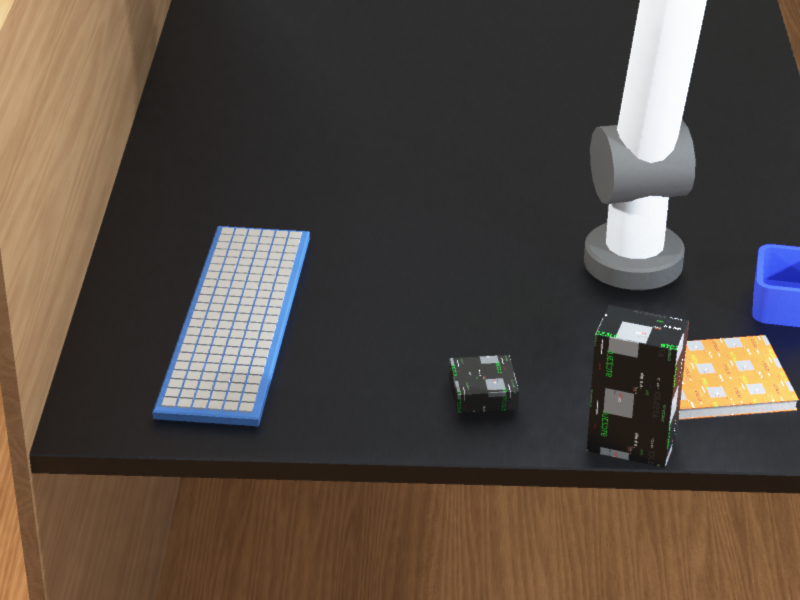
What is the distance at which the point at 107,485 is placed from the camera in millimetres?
2840

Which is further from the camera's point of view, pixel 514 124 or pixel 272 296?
pixel 514 124

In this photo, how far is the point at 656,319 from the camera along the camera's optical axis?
2244 mm

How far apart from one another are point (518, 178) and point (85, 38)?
0.671 metres

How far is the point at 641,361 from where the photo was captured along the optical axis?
2.217 meters

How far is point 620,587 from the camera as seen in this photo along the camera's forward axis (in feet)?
11.067

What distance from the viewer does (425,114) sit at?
3.015 metres

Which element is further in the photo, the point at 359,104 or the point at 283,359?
the point at 359,104

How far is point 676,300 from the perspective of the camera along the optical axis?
2584mm

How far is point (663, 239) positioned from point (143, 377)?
723 mm

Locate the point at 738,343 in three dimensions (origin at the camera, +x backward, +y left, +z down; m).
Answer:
(-2.473, -0.432, 0.055)

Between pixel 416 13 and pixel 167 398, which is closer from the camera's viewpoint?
pixel 167 398

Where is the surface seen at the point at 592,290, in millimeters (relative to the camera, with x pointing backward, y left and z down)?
(-2603, -258, -13)

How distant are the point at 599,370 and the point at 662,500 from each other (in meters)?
1.382

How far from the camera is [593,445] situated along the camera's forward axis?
230.4 cm

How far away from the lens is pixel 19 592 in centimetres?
335.4

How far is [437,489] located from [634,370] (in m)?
1.407
